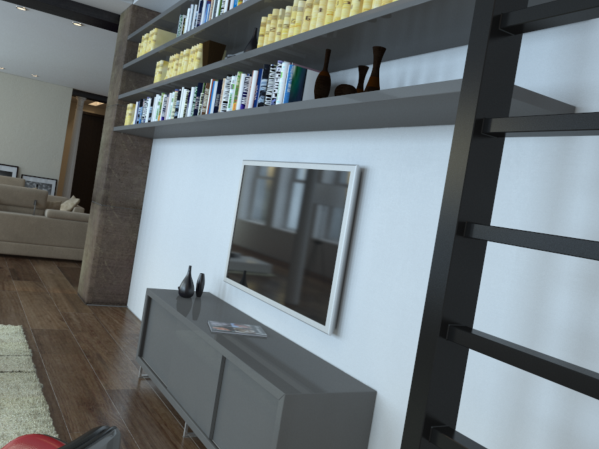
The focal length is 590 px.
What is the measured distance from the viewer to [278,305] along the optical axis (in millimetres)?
3202

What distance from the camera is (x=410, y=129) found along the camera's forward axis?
8.28ft

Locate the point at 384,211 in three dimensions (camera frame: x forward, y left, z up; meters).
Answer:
(2.61, -0.38, 0.06)

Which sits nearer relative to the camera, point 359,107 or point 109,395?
point 359,107

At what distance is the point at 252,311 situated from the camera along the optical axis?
3.60m

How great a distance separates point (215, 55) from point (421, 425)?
3076 mm

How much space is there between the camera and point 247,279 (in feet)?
11.8

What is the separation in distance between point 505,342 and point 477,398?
74 centimetres

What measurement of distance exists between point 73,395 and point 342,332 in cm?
178

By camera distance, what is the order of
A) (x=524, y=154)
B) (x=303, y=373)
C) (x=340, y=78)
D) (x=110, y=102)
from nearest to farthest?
(x=524, y=154)
(x=303, y=373)
(x=340, y=78)
(x=110, y=102)

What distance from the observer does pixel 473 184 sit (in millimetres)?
1504

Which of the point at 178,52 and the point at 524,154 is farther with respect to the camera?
the point at 178,52

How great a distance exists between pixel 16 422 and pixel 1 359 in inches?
40.0

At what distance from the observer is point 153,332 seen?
3.88 m

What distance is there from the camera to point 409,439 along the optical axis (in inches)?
61.0

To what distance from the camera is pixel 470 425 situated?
2.06 meters

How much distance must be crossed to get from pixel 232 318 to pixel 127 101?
10.5 feet

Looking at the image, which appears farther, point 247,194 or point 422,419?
point 247,194

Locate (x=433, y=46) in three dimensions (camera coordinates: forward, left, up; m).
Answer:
(2.39, -0.55, 0.73)

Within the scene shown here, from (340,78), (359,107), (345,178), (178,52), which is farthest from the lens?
(178,52)

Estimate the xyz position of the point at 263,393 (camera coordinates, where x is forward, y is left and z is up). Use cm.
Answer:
(250, 15, -72)

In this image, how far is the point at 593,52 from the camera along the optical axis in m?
1.81

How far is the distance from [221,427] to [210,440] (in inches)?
4.6
